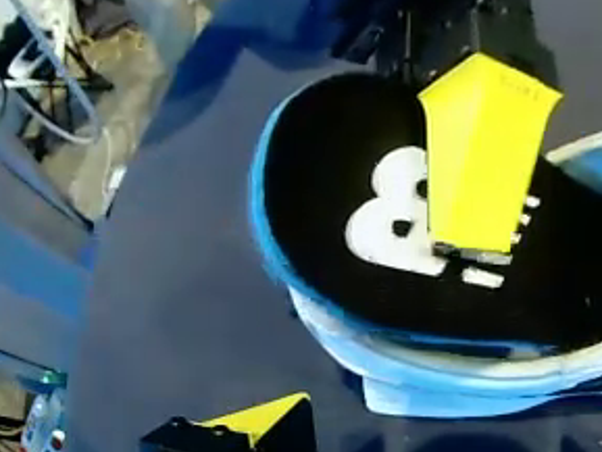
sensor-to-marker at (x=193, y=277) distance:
no marker visible
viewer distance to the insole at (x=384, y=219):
0.092 meters
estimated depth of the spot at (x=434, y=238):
0.091 meters
